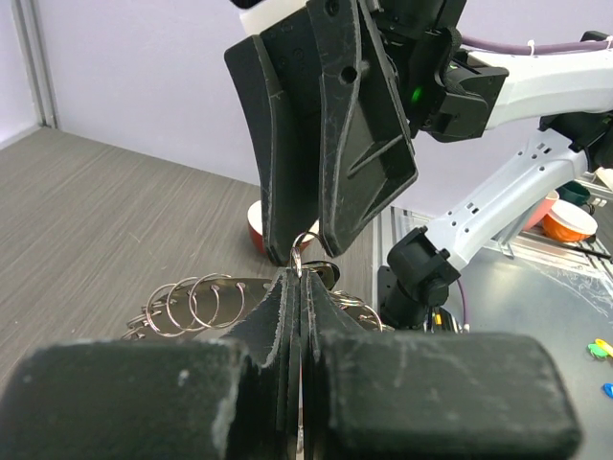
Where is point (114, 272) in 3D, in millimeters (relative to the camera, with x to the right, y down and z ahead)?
(-270, 57, 522)

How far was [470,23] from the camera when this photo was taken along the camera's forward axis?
23.29 inches

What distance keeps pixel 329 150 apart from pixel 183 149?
27.85 inches

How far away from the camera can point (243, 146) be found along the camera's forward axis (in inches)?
30.50

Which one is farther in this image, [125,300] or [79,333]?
[125,300]

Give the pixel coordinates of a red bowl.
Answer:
[256,223]

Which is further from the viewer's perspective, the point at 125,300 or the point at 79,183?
the point at 79,183

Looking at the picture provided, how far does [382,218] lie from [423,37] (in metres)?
0.566

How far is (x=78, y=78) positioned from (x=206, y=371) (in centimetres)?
89.4

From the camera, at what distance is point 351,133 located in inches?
6.85

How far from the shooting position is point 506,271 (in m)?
0.736

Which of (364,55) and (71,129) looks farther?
(71,129)

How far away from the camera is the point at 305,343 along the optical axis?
7.8 centimetres

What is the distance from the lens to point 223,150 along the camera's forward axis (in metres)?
0.787

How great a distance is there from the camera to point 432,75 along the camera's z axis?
10.29 inches

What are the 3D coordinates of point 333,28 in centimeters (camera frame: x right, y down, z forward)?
(1.2, -9.1, 16.7)

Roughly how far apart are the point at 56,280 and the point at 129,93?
16.68 inches

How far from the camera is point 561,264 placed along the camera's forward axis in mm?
801
